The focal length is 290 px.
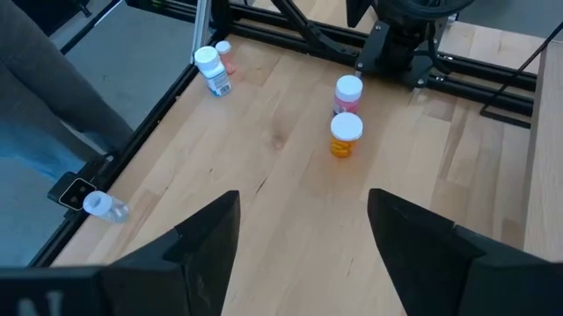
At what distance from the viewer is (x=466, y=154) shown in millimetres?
437

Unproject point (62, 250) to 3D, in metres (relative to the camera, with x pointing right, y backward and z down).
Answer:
(-0.331, -0.425, 0.145)

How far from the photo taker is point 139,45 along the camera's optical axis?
6.342ft

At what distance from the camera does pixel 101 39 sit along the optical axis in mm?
2012

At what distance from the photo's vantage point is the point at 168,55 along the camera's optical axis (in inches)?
72.49

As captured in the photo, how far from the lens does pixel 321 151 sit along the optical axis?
1.524 ft

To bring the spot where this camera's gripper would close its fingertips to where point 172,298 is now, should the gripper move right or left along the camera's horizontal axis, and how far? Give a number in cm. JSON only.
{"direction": "left", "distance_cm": 3.1}

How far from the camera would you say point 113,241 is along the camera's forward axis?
42.4 cm

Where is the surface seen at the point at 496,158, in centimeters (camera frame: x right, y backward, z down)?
(33.1, -42.9, 0.5)

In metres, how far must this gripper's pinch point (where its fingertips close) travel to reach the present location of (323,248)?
0.308

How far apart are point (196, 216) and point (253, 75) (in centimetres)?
50.8

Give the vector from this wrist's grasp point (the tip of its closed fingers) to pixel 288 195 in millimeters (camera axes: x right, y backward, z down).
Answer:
(1, -325, 42)

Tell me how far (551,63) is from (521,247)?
22.9 centimetres

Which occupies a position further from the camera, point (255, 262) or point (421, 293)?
point (255, 262)

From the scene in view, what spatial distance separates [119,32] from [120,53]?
23.4cm

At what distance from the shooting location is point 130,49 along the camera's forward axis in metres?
1.922

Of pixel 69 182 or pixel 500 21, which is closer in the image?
pixel 69 182

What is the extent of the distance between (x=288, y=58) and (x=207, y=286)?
0.550 metres

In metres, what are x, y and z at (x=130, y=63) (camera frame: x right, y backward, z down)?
(-0.988, -1.854, -0.607)

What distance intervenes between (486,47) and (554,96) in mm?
290

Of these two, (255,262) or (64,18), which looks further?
(64,18)

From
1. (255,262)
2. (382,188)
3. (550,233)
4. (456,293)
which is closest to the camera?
(456,293)

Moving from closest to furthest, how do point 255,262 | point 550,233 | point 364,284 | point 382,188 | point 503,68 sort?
point 550,233 → point 364,284 → point 255,262 → point 382,188 → point 503,68

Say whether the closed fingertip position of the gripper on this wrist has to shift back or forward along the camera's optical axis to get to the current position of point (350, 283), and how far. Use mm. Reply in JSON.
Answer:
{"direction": "forward", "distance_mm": 259}

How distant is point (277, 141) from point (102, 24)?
231.0 centimetres

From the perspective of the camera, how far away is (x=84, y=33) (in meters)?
2.058

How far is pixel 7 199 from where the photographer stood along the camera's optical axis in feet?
4.612
